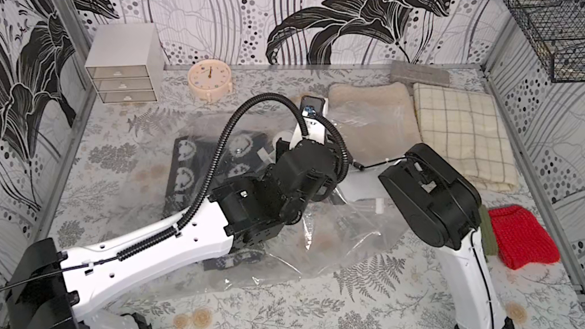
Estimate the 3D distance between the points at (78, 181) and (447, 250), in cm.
82.5
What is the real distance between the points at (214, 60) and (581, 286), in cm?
103.8
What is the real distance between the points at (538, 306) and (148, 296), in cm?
76.5
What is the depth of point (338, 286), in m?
0.843
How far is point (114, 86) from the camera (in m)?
1.102
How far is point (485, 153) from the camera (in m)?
0.988
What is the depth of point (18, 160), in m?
0.914
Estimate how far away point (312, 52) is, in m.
1.240
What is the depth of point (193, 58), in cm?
125.8
